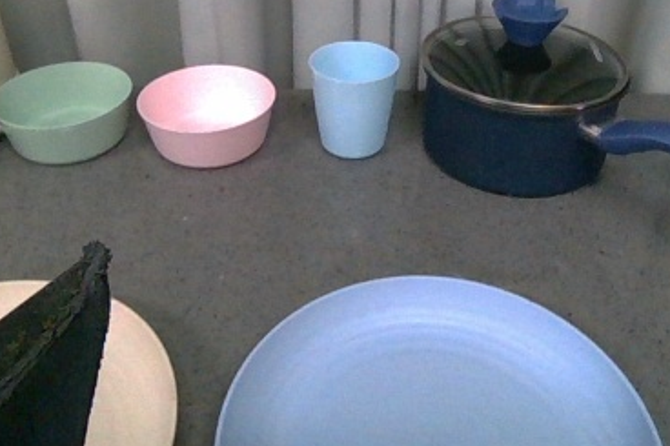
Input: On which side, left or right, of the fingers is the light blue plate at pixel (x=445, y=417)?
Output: right
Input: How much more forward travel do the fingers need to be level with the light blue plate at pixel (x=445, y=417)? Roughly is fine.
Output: 0.18 meters
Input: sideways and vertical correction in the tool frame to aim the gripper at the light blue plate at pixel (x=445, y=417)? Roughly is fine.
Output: right by 0.05 meters / down by 0.27 meters
